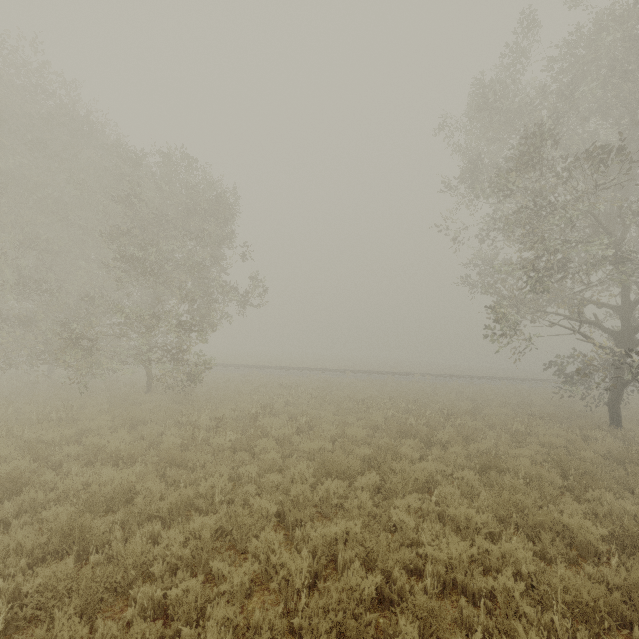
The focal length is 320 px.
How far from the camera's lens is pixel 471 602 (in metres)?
4.34

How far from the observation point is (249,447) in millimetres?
8953

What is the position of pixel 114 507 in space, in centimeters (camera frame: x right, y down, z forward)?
(-390, 358, 607)

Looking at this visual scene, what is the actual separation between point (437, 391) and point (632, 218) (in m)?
13.8

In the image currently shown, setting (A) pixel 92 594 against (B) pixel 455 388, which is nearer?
(A) pixel 92 594

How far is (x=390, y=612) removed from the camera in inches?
153

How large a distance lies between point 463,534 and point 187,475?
5.54 m

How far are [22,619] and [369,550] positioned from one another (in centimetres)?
428

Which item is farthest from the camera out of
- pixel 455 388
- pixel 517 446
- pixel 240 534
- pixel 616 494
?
pixel 455 388

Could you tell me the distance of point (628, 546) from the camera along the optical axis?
5.30m

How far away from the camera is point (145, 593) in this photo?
12.8ft

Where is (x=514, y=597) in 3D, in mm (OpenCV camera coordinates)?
(2518, 3587, 4121)

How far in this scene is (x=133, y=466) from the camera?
748 centimetres

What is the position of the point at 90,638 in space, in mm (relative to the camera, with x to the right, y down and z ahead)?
(-2580, 3592, 3598)

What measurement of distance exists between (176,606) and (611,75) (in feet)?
57.4

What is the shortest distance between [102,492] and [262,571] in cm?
329

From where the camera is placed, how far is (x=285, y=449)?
30.3 feet

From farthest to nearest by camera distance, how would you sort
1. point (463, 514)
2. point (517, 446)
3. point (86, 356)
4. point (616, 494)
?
point (86, 356), point (517, 446), point (616, 494), point (463, 514)

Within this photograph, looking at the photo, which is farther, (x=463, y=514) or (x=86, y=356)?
(x=86, y=356)

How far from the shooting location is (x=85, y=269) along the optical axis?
51.3 ft

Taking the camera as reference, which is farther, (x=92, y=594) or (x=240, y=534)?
(x=240, y=534)

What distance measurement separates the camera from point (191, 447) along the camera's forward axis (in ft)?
29.2

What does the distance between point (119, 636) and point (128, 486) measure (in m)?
3.45
